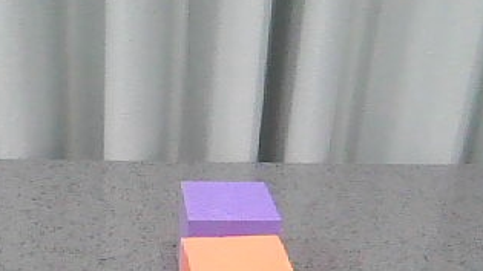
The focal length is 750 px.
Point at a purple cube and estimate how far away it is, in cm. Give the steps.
Location: (218, 207)
Endpoints: (181, 208), (276, 208)
Span in pixels = 276 − 181 = 95 px
Actual span ≈ 6.2 cm
Distance from the camera = focal length × actual span ÷ span in pixels = 750 × 6.2 ÷ 95 = 48.9 cm
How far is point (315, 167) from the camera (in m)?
0.72
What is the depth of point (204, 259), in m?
0.43
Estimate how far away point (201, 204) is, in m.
0.49
